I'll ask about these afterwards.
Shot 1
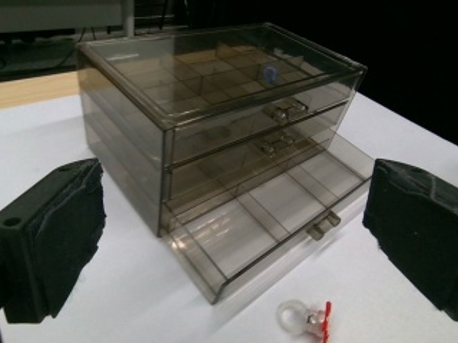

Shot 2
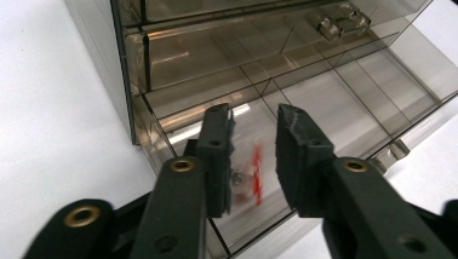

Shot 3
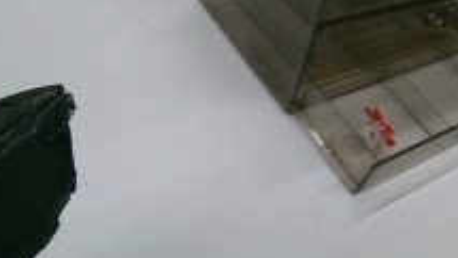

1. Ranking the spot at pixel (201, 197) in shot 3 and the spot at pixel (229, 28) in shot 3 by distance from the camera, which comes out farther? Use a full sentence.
For the spot at pixel (201, 197) in shot 3 versus the spot at pixel (229, 28) in shot 3, the deeper object is the spot at pixel (229, 28) in shot 3.
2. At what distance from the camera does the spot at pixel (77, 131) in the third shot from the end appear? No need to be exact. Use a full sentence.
The spot at pixel (77, 131) in the third shot from the end has a depth from the camera of 32 cm.
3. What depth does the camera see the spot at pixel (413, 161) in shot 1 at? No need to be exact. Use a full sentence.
The spot at pixel (413, 161) in shot 1 sits 39 cm from the camera.
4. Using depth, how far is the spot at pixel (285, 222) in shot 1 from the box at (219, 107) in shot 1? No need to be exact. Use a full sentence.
The Euclidean distance from the spot at pixel (285, 222) in shot 1 to the box at (219, 107) in shot 1 measures 13 cm.
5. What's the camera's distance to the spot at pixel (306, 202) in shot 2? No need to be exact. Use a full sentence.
The depth of the spot at pixel (306, 202) in shot 2 is 8 cm.
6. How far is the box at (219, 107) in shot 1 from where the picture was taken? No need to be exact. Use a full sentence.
Along the camera's viewing axis, the box at (219, 107) in shot 1 is 20 cm out.
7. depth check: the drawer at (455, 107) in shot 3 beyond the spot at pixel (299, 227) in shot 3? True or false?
true
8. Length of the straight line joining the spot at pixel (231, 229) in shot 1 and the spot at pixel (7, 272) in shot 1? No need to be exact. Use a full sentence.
The spot at pixel (231, 229) in shot 1 and the spot at pixel (7, 272) in shot 1 sit about 20 cm from each other.
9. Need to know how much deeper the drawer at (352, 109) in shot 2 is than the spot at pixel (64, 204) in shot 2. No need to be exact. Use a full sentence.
Depth-wise, the drawer at (352, 109) in shot 2 exceeds the spot at pixel (64, 204) in shot 2 by 7 cm.
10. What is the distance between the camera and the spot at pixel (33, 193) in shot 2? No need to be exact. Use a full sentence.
Judging by eye, the spot at pixel (33, 193) in shot 2 is 12 cm from the camera.
